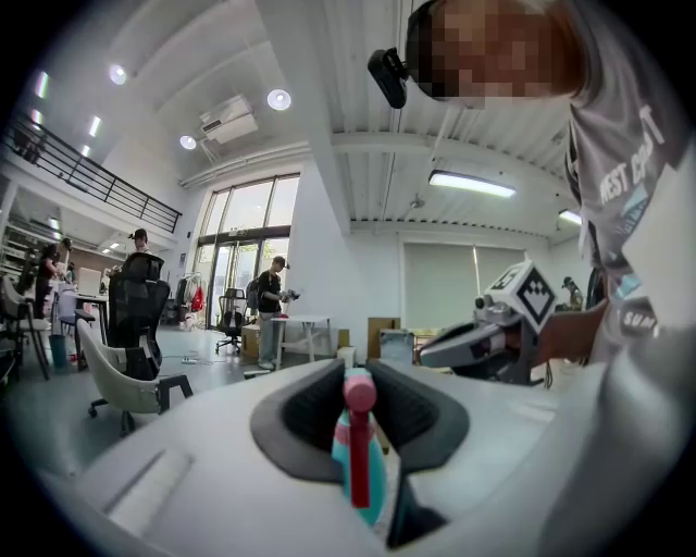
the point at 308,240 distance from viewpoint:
338.8 centimeters.
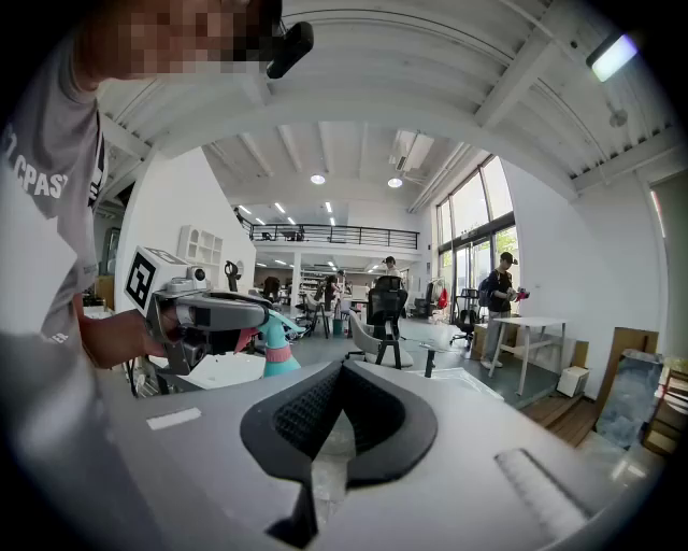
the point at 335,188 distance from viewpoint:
649.7 centimeters.
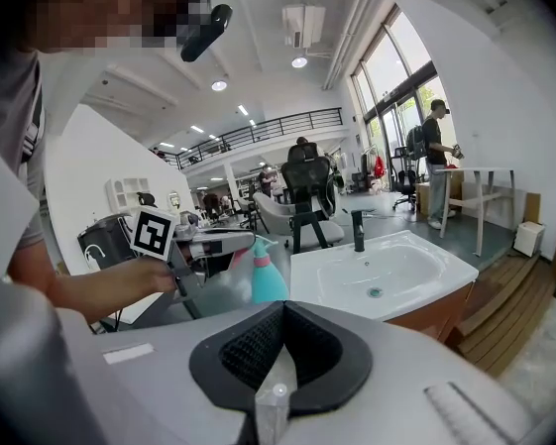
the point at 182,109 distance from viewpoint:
499.9 centimeters.
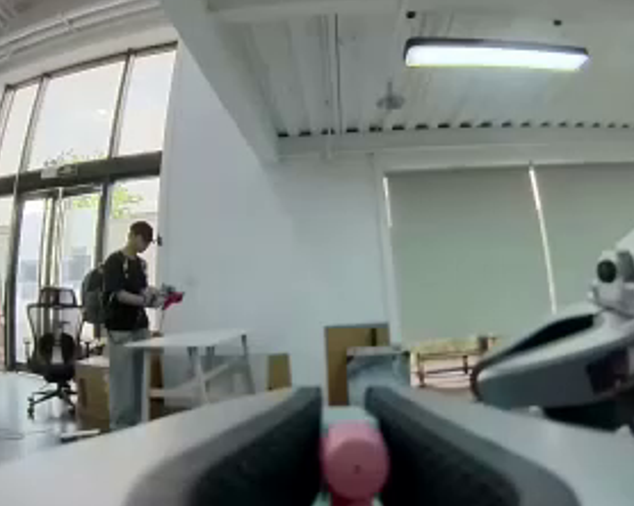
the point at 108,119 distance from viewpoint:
407.2 centimeters.
